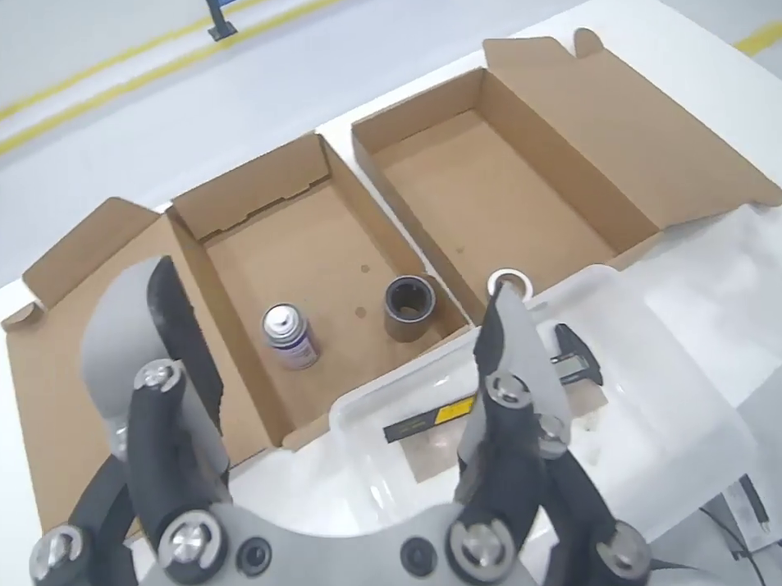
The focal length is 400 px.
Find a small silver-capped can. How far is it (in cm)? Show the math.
Position in the image: (287, 332)
Edges: (268, 344), (309, 329)
Size in the image = √((309 − 268)² + (344 − 329)²) = 44 px
Real size ≈ 4.0 cm
Distance from the camera = focal length × real size ÷ size in the image = 400 × 4.0 ÷ 44 = 36.4 cm
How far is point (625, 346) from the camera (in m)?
0.399
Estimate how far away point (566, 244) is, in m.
0.475
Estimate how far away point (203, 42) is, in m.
2.055
